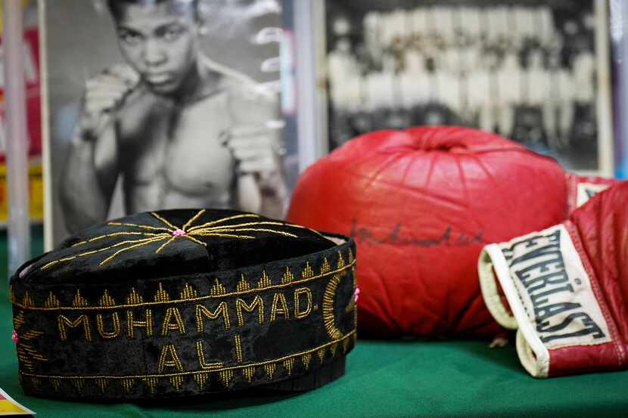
Q: Does the black embroidered prayer cap at (183, 309) or the red boxing glove at (428, 220) sit farther from the camera? Return JSON.
A: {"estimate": "red boxing glove"}
Q: Need to know the nearer one: point (429, 272) or point (51, 3). Return JSON.
A: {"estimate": "point (429, 272)"}
Q: In this picture, how far from the camera is point (334, 94) in metres? Return JSON.
A: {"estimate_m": 1.393}
